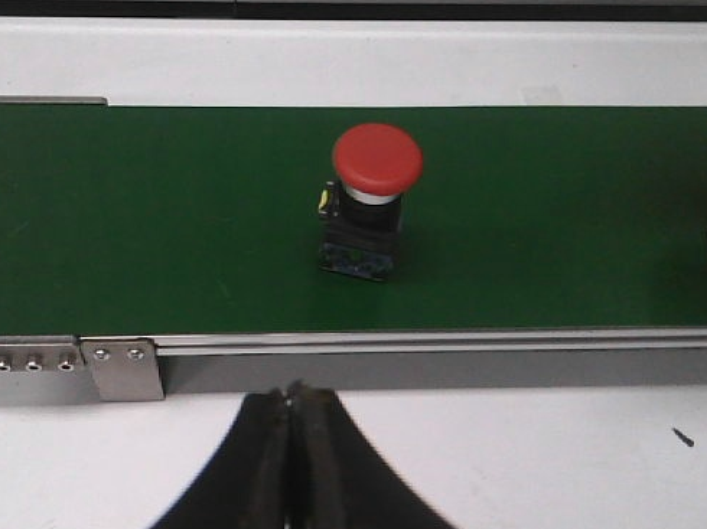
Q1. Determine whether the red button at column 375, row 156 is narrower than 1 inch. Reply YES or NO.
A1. NO

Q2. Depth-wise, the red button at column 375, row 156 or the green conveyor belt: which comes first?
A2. the red button

